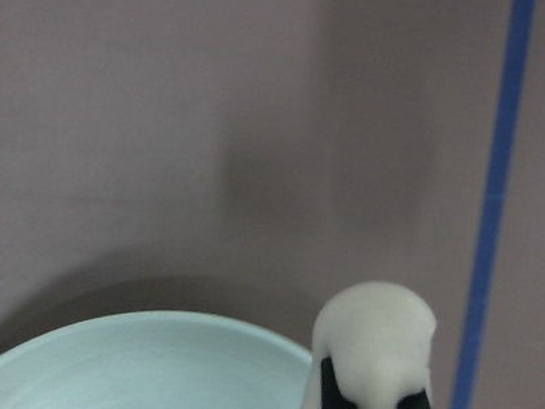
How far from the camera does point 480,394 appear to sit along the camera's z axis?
28.0 centimetres

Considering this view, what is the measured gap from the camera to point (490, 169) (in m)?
0.255

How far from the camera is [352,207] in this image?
253 millimetres

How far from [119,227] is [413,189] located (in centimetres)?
11.8

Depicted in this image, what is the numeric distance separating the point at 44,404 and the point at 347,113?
16.4 cm

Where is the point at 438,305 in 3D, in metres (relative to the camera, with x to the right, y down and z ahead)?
(0.072, 0.044, 0.268)

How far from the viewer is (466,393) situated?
27.9 centimetres

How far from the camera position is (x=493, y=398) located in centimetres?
28.2

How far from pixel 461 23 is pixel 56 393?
216 mm

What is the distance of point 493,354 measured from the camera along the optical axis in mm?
276

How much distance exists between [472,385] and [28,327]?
0.190m

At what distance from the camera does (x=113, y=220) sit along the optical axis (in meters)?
0.245

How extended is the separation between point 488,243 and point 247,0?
143 millimetres

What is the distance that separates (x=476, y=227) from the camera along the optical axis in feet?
0.856

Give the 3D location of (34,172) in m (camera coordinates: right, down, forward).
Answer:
(-0.088, -0.012, 0.238)

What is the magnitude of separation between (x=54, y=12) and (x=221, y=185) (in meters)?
0.087

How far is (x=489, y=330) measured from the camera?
27.3cm

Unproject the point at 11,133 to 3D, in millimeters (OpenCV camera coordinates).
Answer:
(-95, -26, 234)

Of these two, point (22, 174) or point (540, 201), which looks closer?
point (22, 174)

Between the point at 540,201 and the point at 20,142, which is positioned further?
the point at 540,201
